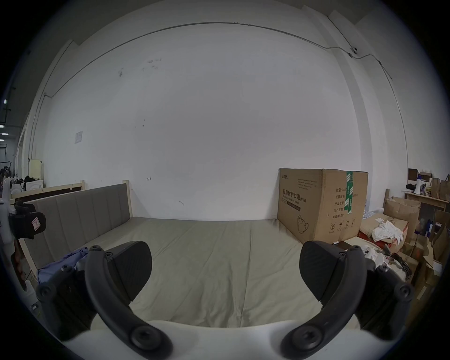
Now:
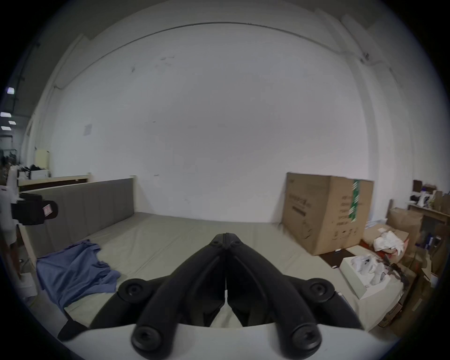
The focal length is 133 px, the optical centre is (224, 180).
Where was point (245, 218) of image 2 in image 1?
[240, 216]
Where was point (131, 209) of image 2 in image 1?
[127, 214]
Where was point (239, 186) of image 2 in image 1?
[232, 185]
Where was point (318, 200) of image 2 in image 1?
[311, 193]
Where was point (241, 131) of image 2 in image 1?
[230, 129]
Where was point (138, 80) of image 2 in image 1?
[126, 85]
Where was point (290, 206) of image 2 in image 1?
[284, 201]
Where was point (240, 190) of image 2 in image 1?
[233, 189]
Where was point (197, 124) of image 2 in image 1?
[186, 125]
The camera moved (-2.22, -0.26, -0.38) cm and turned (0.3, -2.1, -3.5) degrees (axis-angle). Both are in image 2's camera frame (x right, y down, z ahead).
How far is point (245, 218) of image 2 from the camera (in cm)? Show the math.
Same point in image 1: (240, 216)
Lens distortion: small
Without the rotation = (240, 216) rotated by (-0.3, 2.1, 3.5) degrees = (243, 218)
Parallax in x = 243 - 245 = -2 px, too small to triangulate
Depth by eye ≈ 121.5 cm
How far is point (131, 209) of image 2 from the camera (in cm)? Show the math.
Same point in image 1: (127, 214)
Lens distortion: too large to triangulate
Depth by eye ≈ 109.6 cm
